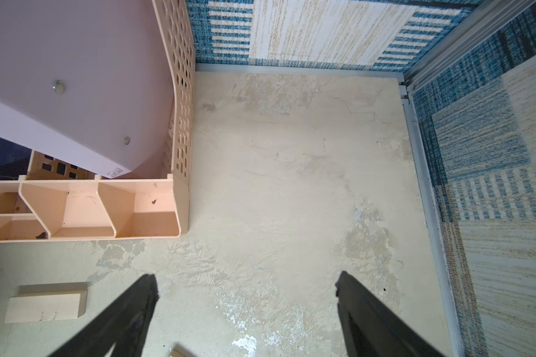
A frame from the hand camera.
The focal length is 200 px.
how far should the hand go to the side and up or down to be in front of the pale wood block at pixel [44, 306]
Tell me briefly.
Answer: Just 26.8 centimetres to the left and 17.3 centimetres down.
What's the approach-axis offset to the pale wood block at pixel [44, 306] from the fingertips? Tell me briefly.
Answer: Close to 10.0 centimetres.
